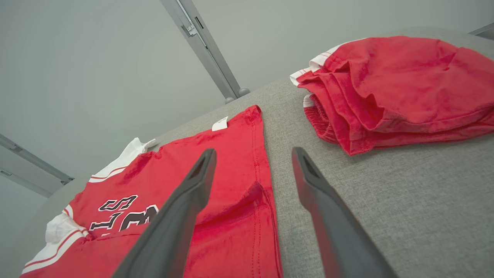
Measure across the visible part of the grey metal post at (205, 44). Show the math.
True size ~ 6.9 cm
Opposite edges: (195, 52), (213, 40)
Size in pixels = sqrt((213 - 195)**2 + (52 - 40)**2) = 22 px
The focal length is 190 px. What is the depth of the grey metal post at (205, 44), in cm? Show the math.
Depth = focal length * true size / size in pixels = 190 * 6.9 / 22 = 59.6 cm
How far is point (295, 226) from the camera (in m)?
0.157
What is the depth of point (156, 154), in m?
0.332
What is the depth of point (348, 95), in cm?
16.8
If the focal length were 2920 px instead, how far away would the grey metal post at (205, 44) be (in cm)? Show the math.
Depth = focal length * true size / size in pixels = 2920 * 6.9 / 22 = 915.8 cm
